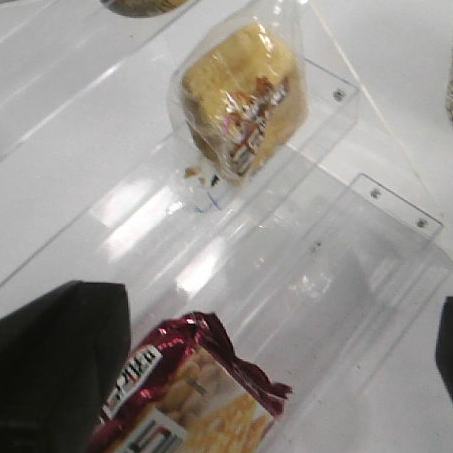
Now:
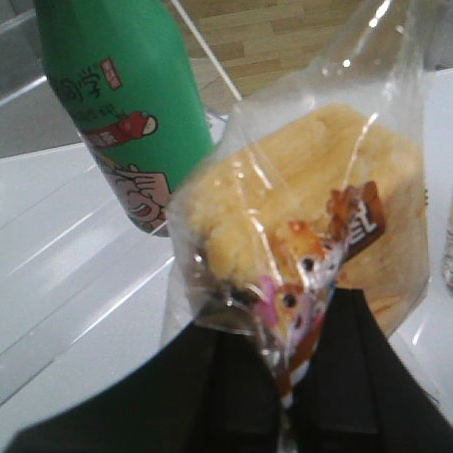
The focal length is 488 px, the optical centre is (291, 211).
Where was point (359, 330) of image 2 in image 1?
on the gripper
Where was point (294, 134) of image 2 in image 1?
out of view
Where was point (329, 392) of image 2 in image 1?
on the gripper
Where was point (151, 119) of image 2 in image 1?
out of view
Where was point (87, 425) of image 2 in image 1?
on the gripper
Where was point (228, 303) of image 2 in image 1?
moved
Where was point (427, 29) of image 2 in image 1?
out of view
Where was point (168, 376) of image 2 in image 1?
on the gripper
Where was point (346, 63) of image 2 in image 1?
out of view
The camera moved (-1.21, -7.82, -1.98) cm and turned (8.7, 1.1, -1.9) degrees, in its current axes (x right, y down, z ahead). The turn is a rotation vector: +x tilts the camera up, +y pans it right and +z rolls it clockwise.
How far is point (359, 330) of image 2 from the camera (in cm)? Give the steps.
Same point in image 1: it moves with the camera, so can't triangulate
Depth ≈ 9.6 cm
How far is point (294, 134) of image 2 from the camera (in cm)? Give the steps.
Same point in image 1: out of view, so can't triangulate
Depth ≈ 12.7 cm
